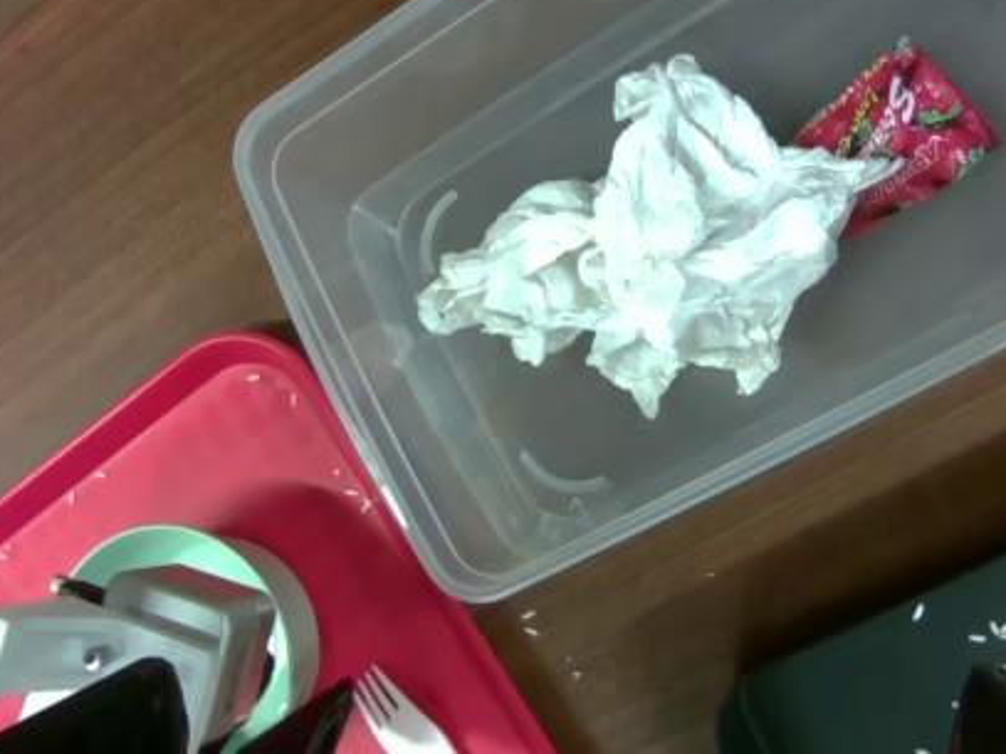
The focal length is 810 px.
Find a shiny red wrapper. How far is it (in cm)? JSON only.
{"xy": [903, 114], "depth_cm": 30.6}
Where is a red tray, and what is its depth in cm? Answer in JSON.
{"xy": [221, 456], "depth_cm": 38.1}
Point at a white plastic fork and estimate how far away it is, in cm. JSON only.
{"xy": [414, 742], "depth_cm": 35.5}
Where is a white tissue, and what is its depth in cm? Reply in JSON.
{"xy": [666, 255], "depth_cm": 30.4}
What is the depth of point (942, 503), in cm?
32.1
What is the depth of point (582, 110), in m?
0.35
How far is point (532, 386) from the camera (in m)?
0.35
